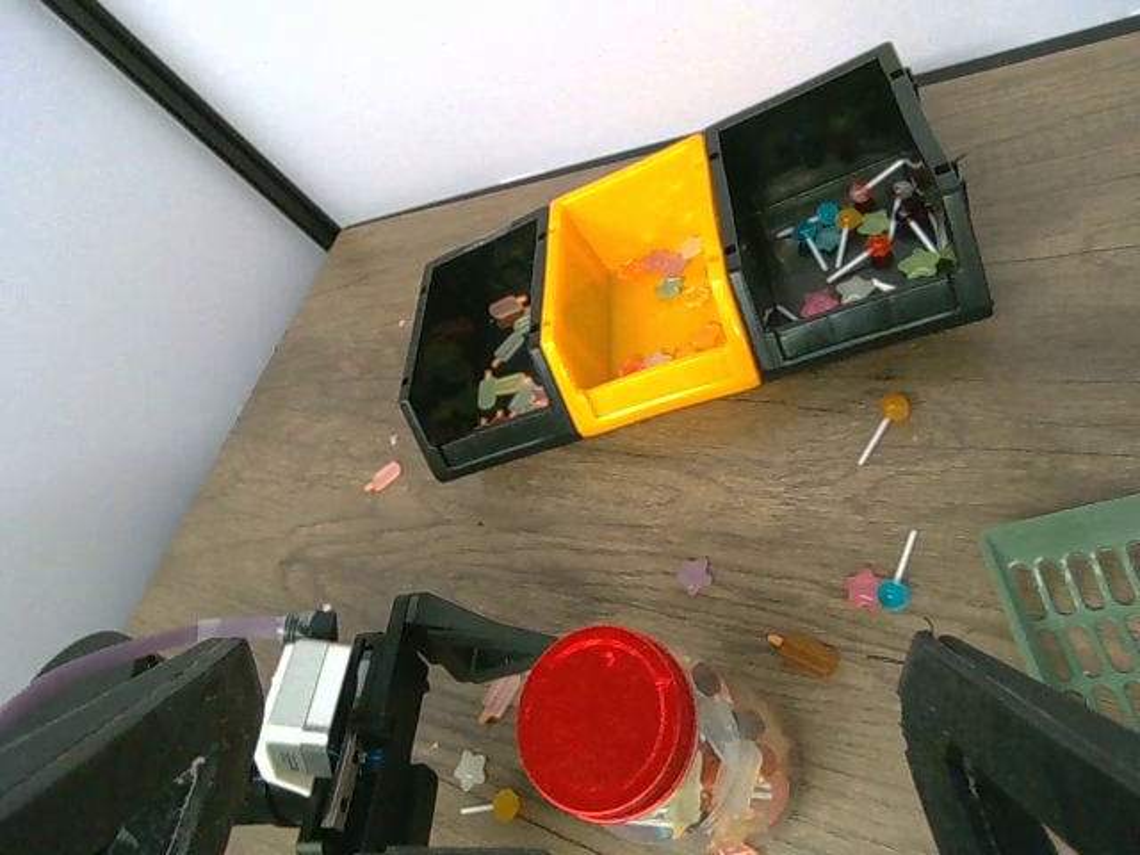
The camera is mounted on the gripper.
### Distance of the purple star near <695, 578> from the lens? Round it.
around 0.39 m

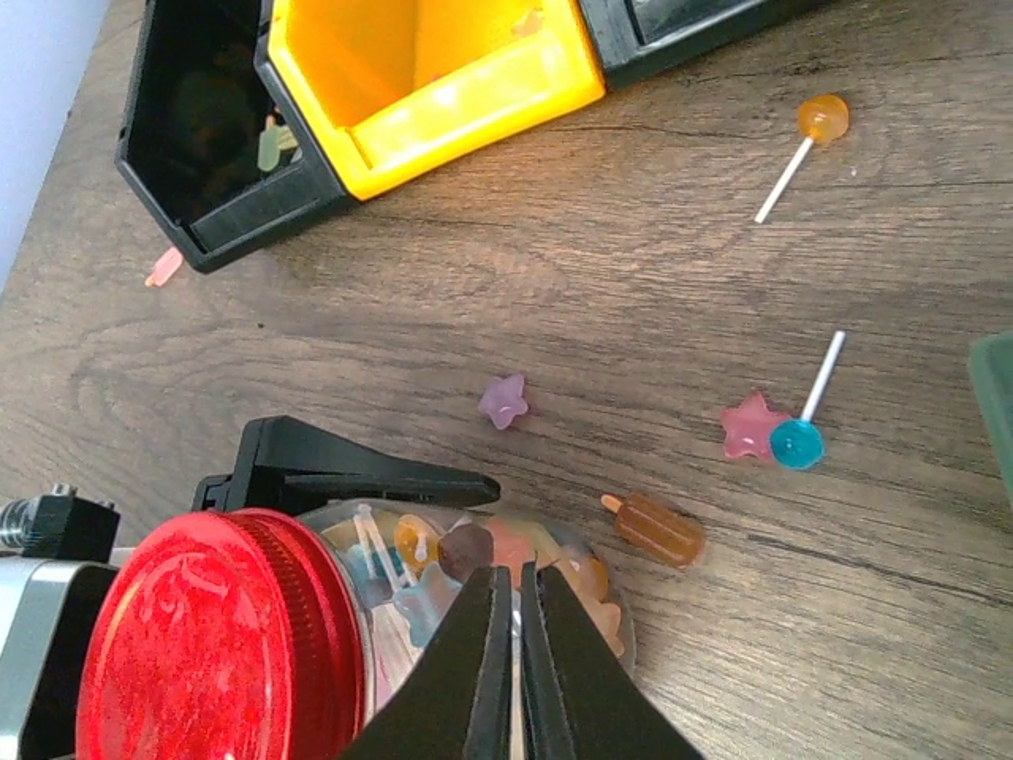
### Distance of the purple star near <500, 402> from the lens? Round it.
around 0.24 m

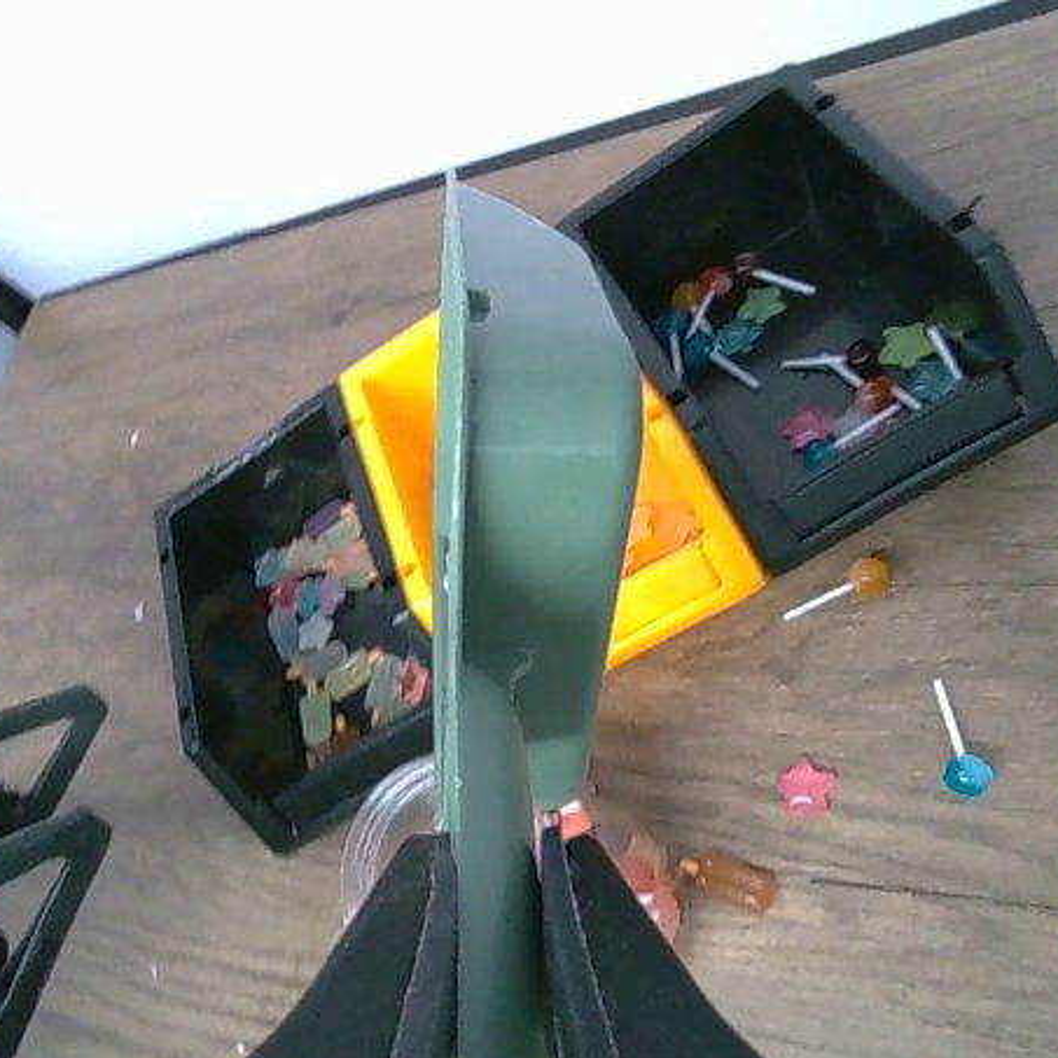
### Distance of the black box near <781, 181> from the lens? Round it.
around 0.41 m

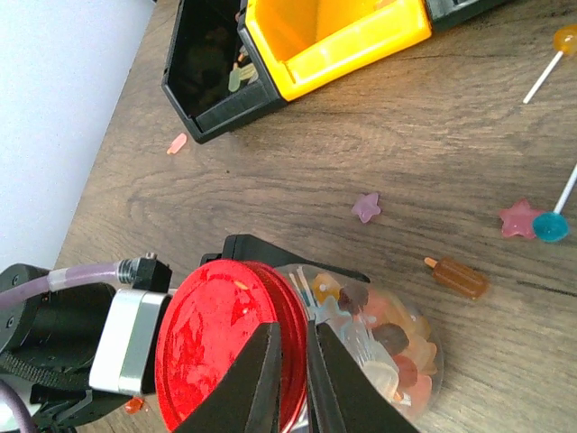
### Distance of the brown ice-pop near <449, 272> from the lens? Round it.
around 0.20 m

